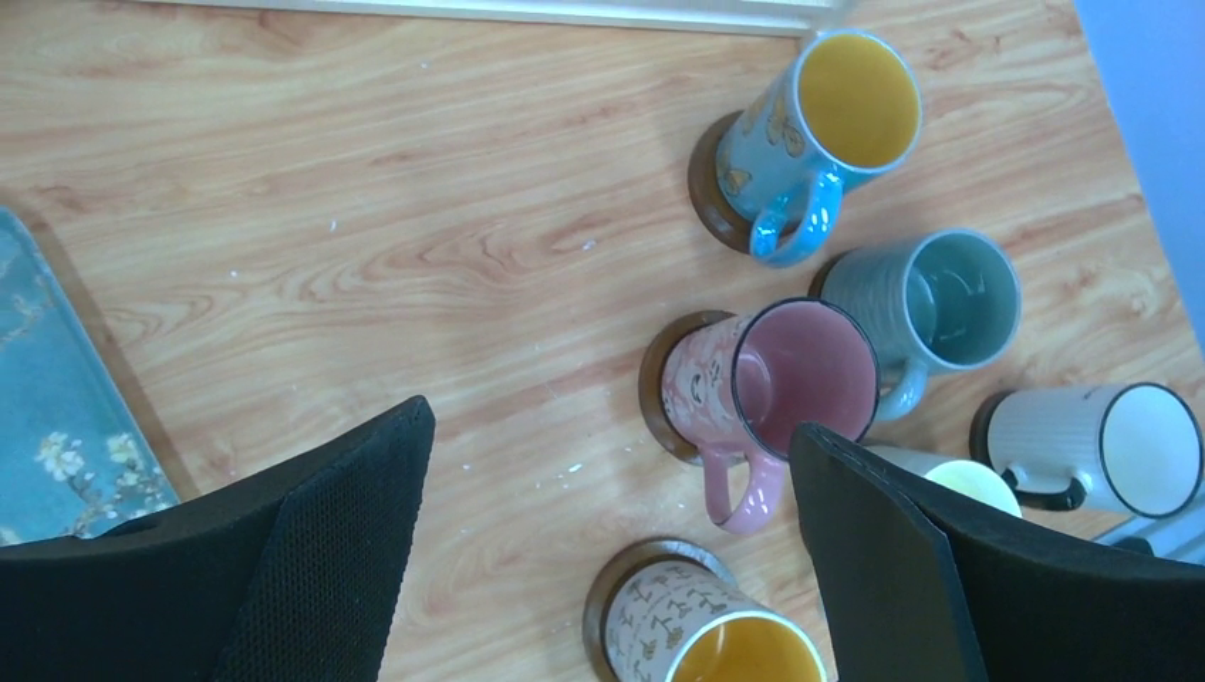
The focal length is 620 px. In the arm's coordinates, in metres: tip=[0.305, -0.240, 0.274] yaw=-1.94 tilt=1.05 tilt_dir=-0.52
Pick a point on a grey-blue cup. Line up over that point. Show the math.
Grey-blue cup: pixel (927, 290)
Spot straight below the gripper: (515, 435)
Error right in the picture ≈ 0.289 m
Error up in the picture ≈ 0.111 m
Picture right, in the arm's axes = (cos(yaw), sin(yaw)) = (cos(-1.94), sin(-1.94)) = (-0.361, -0.933)
Picture up, in the arm's axes = (-sin(yaw), cos(yaw)) = (0.933, -0.361)
Move = error right * picture right + error up * picture up = 0.289 * (-0.361, -0.933) + 0.111 * (0.933, -0.361) = (-0.001, -0.310) m
Target = tip + move = (0.305, -0.240) + (-0.001, -0.310) = (0.304, -0.550) m
Length of the move = sqrt((-0.001)^2 + (-0.310)^2) = 0.310 m
Lined up before the move (within 0.02 m)? 0.310 >= 0.02, so no
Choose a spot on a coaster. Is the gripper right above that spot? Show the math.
Coaster: pixel (654, 550)
Spot straight below the gripper: (515, 435)
Error right in the picture ≈ 0.095 m
Error up in the picture ≈ -0.074 m
Picture right, in the arm's axes = (cos(yaw), sin(yaw)) = (cos(-1.94), sin(-1.94)) = (-0.361, -0.933)
Picture up, in the arm's axes = (-sin(yaw), cos(yaw)) = (0.933, -0.361)
Move = error right * picture right + error up * picture up = 0.095 * (-0.361, -0.933) + (-0.074) * (0.933, -0.361) = (-0.103, -0.062) m
Target = tip + move = (0.305, -0.240) + (-0.103, -0.062) = (0.202, -0.302) m
Length of the move = sqrt((-0.103)^2 + (-0.062)^2) = 0.120 m
Lined up (within 0.02 m)? 0.120 >= 0.02, so no
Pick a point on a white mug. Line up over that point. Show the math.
White mug: pixel (1090, 446)
Spot straight below the gripper: (515, 435)
Error right in the picture ≈ 0.361 m
Error up in the picture ≈ -0.001 m
Picture right, in the arm's axes = (cos(yaw), sin(yaw)) = (cos(-1.94), sin(-1.94)) = (-0.361, -0.933)
Picture up, in the arm's axes = (-sin(yaw), cos(yaw)) = (0.933, -0.361)
Move = error right * picture right + error up * picture up = 0.361 * (-0.361, -0.933) + (-0.001) * (0.933, -0.361) = (-0.131, -0.336) m
Target = tip + move = (0.305, -0.240) + (-0.131, -0.336) = (0.174, -0.576) m
Length of the move = sqrt((-0.131)^2 + (-0.336)^2) = 0.361 m
Lined up before the move (within 0.02 m)? 0.361 >= 0.02, so no
